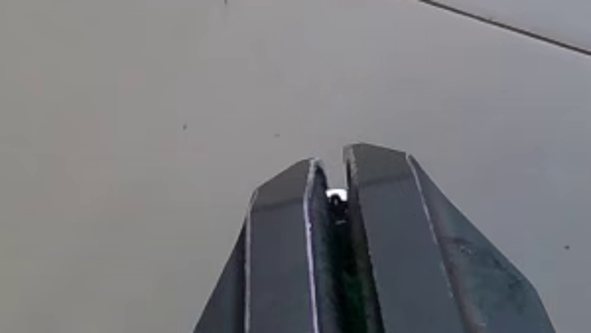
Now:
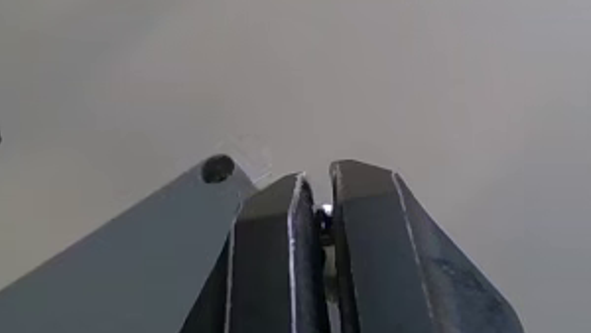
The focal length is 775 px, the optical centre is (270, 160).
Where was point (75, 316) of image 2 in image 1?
out of view
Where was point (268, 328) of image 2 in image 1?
on the gripper
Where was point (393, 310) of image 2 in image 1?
on the gripper
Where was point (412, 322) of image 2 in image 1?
on the gripper
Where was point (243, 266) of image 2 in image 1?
on the gripper
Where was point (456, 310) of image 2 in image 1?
on the gripper
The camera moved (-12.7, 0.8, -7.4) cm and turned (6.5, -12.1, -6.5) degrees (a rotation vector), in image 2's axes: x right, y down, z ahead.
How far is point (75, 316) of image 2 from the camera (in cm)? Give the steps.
In image 1: out of view, so can't triangulate
Depth by eye ≈ 13.5 cm
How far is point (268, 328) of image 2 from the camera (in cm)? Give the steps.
In image 1: it moves with the camera, so can't triangulate
Depth by eye ≈ 6.9 cm
